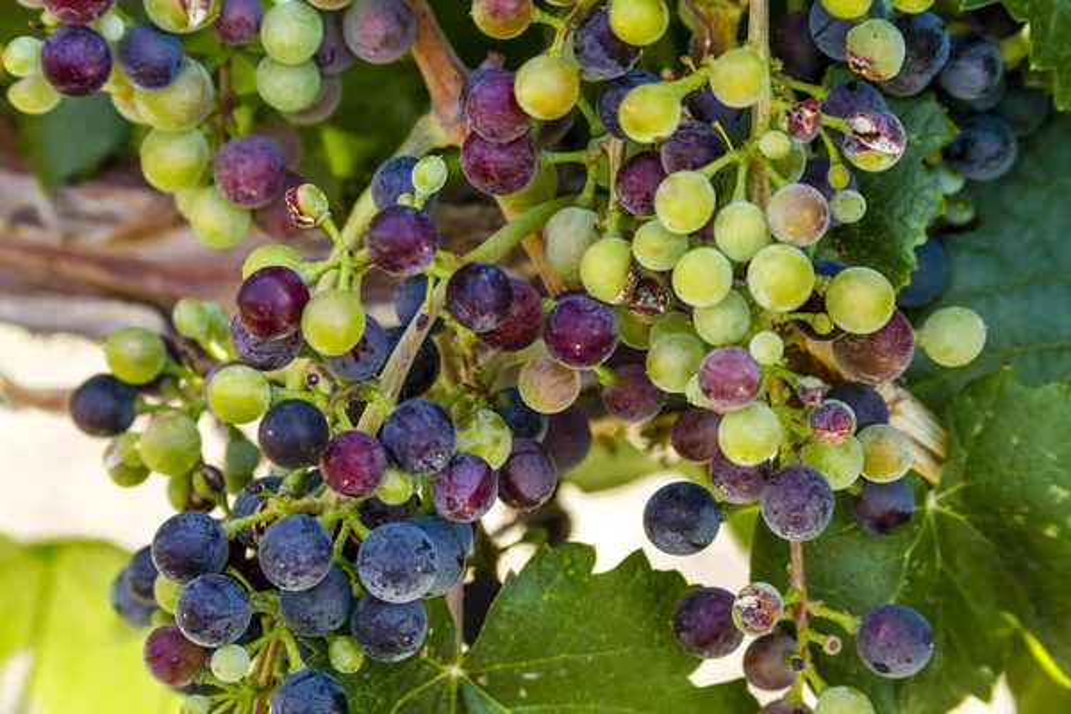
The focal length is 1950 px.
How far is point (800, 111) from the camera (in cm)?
32.3
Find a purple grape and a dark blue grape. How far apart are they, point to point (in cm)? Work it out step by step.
Purple grape: at (397, 563), depth ≈ 32.4 cm
Dark blue grape: at (295, 552), depth ≈ 32.1 cm
Gap in the image plane ≈ 1.7 cm
Depth gap = 32.4 - 32.1 = 0.3 cm
Straight-line distance = √(gap in the image plane² + depth gap²) = √(1.7² + 0.3²) = 1.7 cm
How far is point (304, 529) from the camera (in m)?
0.323
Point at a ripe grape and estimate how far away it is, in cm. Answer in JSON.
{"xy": [680, 518], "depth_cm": 34.8}
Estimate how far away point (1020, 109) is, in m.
0.416
